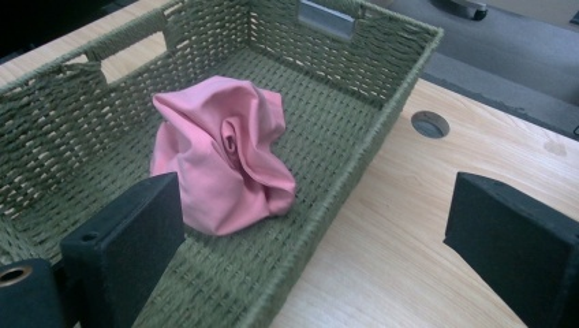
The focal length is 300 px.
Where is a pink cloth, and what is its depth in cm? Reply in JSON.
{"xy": [221, 153], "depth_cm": 24.9}
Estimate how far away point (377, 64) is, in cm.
36.4
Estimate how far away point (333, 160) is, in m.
0.340
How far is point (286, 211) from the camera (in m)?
0.284
